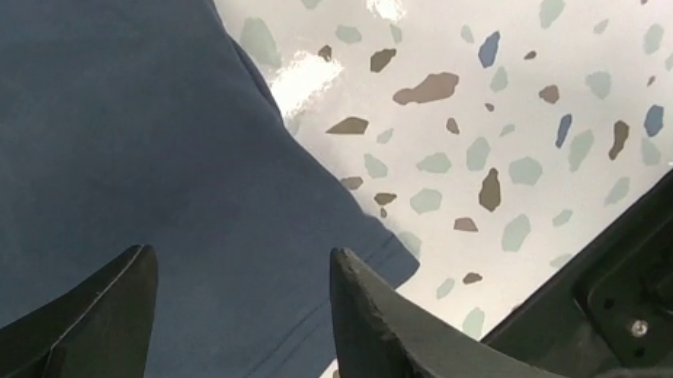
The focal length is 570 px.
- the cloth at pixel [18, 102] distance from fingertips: 11.3 cm
